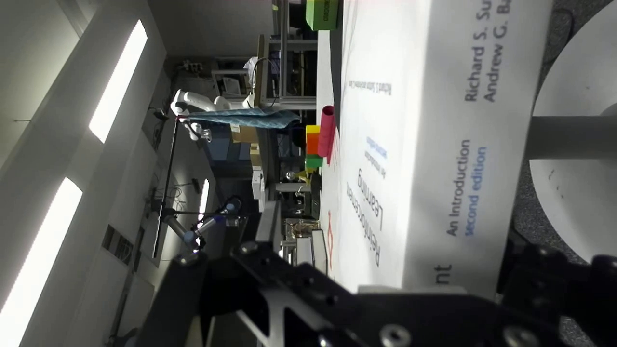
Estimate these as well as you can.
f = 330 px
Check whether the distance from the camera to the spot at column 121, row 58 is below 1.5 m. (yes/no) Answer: no
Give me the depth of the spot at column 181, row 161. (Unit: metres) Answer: about 4.77 m
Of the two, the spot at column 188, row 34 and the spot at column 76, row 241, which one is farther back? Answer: the spot at column 188, row 34
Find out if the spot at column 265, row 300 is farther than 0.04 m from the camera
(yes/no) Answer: yes
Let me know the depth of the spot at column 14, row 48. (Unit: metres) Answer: about 2.29 m
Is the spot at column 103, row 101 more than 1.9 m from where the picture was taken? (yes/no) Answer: yes
